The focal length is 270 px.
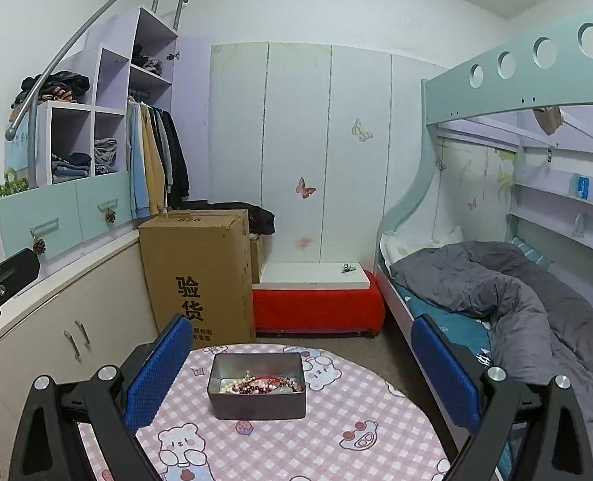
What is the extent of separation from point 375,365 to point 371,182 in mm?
1102

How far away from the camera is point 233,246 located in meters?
1.05

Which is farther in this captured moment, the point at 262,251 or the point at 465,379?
the point at 262,251

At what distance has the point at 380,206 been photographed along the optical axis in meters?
1.69

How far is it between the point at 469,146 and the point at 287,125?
4.098 feet

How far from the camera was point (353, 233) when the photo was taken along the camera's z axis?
68.79 inches

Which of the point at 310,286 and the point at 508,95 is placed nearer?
the point at 508,95

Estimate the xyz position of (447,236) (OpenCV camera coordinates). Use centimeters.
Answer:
(105.2, -2.6, 170.3)

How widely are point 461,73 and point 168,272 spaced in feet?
5.48

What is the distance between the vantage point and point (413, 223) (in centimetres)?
170.3

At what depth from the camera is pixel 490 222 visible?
1.68m

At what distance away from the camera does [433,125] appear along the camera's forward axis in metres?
1.49

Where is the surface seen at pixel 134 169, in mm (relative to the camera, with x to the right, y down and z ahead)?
(-747, -329, 1074)

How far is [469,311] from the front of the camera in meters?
1.03

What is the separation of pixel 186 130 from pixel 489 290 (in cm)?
181.1

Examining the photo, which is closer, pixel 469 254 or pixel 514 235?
pixel 469 254

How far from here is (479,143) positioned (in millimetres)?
1514
